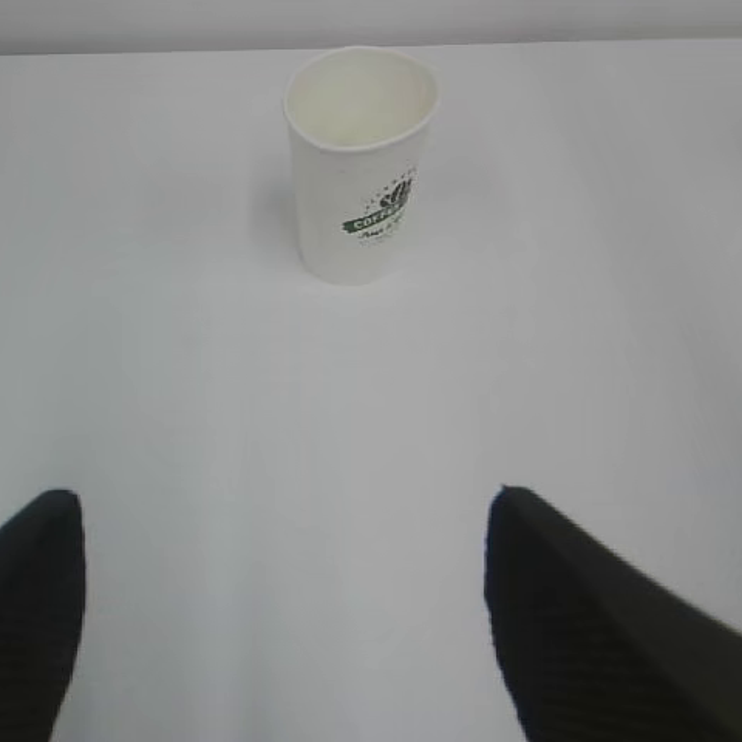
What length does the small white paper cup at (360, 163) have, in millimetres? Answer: The longest visible dimension of the small white paper cup at (360, 163) is 131 millimetres.
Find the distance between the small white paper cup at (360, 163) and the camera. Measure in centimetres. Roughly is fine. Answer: The z-distance from the camera to the small white paper cup at (360, 163) is 38 centimetres.
